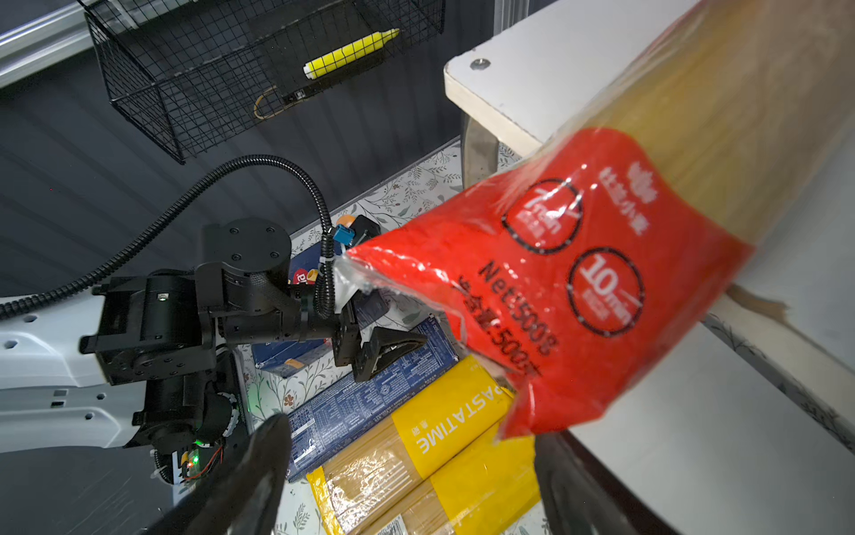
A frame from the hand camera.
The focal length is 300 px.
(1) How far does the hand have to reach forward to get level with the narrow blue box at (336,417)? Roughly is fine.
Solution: I'd say 21 centimeters.
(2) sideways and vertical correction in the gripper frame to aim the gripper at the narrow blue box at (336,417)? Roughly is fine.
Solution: The gripper should go 11 centimeters left and 27 centimeters down.
